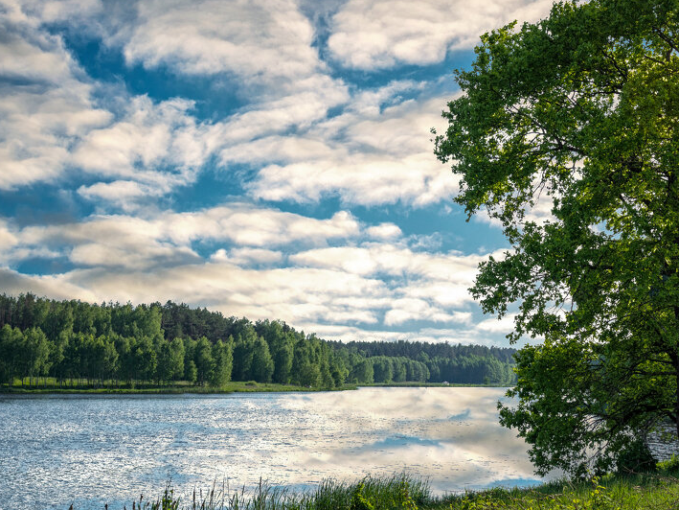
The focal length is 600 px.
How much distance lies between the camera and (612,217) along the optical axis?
17152mm

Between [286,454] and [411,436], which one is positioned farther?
[411,436]

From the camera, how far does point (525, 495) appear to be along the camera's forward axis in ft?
49.2

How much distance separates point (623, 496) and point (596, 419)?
879cm

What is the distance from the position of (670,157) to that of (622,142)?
1.31m

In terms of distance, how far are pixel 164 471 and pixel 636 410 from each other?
81.1 ft

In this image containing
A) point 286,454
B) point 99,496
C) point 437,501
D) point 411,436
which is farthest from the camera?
point 411,436

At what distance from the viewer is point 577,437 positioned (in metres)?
19.1

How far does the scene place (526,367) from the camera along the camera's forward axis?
1945 cm

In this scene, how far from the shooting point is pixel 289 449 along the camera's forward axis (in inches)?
1737

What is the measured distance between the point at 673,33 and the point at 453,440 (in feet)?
129

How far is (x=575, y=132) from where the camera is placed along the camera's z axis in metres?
17.0

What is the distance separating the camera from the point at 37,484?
30627mm

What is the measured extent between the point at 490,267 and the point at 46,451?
36155 millimetres

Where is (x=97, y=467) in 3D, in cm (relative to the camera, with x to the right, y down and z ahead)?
(-1315, 1166, 3546)

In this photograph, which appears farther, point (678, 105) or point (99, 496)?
point (99, 496)

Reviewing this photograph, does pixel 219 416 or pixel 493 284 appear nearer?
pixel 493 284

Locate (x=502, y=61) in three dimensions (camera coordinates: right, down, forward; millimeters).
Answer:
(5457, -6443, 19272)

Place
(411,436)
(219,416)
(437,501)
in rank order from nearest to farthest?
(437,501) → (411,436) → (219,416)

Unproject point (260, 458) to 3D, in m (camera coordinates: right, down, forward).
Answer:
(-4.79, 12.74, 39.05)

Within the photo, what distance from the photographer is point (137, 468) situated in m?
35.1

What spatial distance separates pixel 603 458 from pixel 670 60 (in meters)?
13.1

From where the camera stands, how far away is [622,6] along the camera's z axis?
55.6 feet
